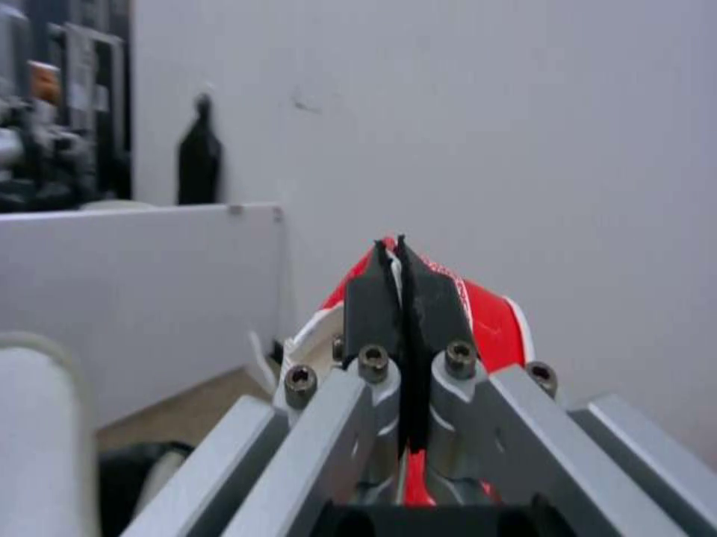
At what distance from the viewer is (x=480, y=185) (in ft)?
2.497

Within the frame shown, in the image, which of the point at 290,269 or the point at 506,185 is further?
the point at 290,269

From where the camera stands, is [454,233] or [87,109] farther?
[87,109]

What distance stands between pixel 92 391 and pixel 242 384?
40.9 cm

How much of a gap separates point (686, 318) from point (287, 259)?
0.973 m

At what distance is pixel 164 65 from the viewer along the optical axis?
1586 mm

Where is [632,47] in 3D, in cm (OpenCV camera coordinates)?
(43.8, -26.6, 58.0)

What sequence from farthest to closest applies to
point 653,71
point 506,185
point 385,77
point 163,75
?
point 163,75 > point 385,77 > point 506,185 > point 653,71

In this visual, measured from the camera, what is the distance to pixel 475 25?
73.5cm

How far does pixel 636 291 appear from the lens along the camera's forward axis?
610 millimetres

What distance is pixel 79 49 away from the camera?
2250mm

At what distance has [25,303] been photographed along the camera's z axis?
0.695 meters

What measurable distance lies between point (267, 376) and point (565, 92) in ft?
3.171

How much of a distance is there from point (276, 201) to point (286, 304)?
25.7 centimetres

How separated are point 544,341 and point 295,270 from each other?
736mm

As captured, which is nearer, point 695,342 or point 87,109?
point 695,342

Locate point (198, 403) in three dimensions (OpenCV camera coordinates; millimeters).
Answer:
(-458, 289, 1037)

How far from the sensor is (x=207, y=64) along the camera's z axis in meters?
1.372

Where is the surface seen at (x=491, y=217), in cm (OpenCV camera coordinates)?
(27.4, -8.0, 75.3)

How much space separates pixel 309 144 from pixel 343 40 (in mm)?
234

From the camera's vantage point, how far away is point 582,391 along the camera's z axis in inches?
26.70

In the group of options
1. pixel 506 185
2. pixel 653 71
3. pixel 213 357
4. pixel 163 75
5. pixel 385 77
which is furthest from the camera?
pixel 163 75

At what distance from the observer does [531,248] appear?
0.710m
